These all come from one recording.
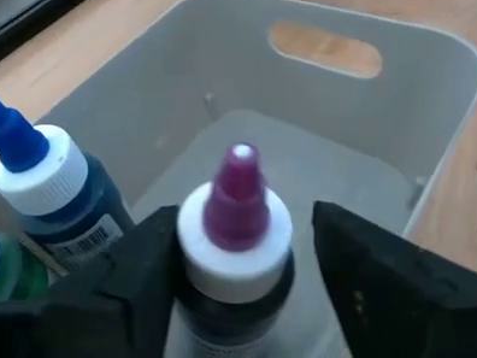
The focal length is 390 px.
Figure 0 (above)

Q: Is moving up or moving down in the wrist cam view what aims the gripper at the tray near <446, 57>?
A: Up
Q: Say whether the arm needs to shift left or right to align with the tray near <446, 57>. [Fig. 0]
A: Right
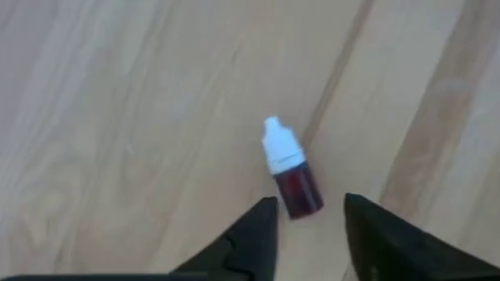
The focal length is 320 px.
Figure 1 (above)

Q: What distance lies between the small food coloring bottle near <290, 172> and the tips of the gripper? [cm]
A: Roughly 4.5 cm
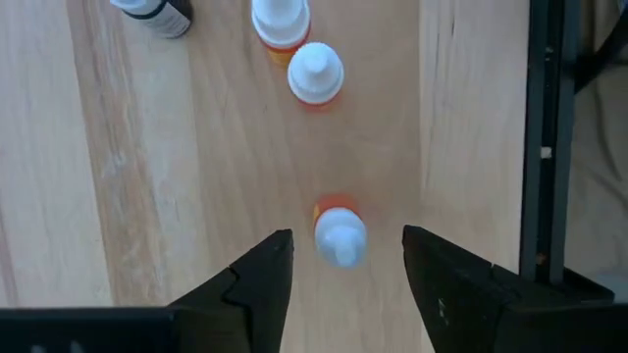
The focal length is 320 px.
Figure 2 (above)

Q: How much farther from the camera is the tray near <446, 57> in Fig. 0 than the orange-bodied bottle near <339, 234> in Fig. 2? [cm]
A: 5.2 cm
